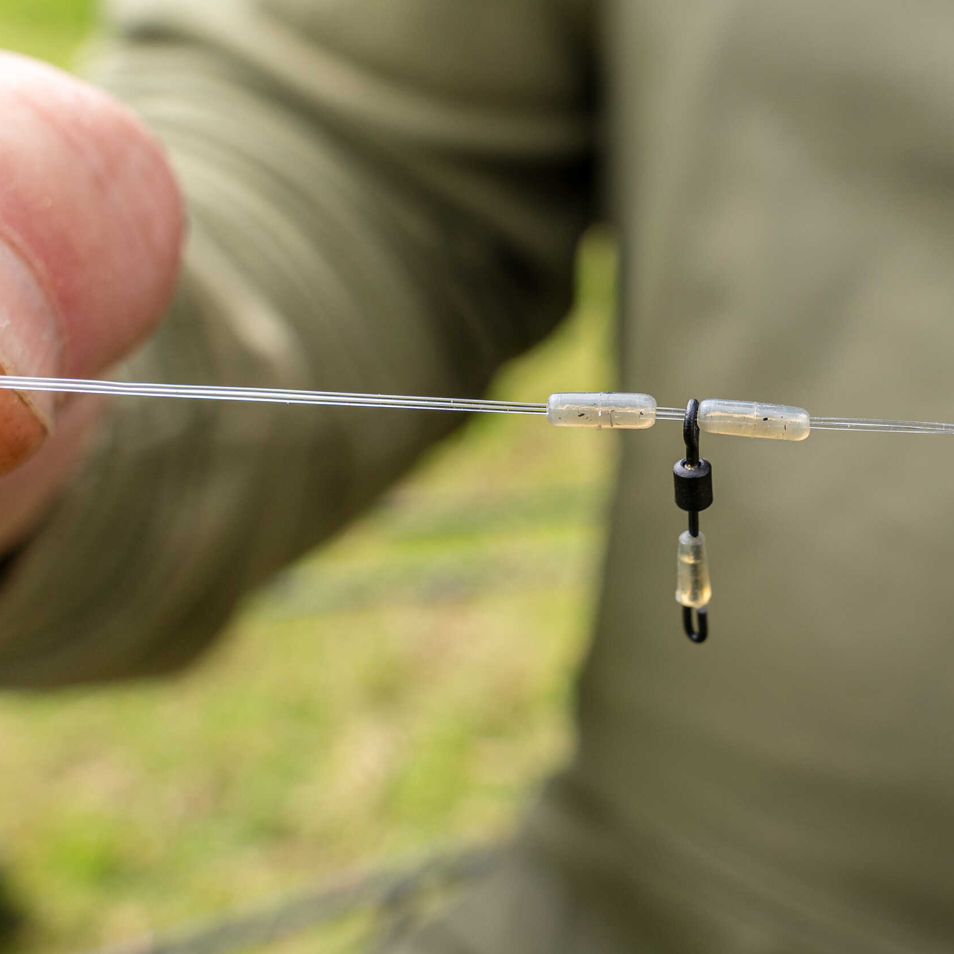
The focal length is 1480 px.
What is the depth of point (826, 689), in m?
0.106
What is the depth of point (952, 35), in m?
0.097
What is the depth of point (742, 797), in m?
0.112
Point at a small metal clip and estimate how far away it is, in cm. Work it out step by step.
Position in the image: (689, 547)
Edges: (693, 400), (693, 641)
Span in the image = 641 - 400 = 241 px
True span: about 1.3 cm
Depth = focal length * true span / span in the image = 1480 * 1.3 / 241 = 8.0 cm
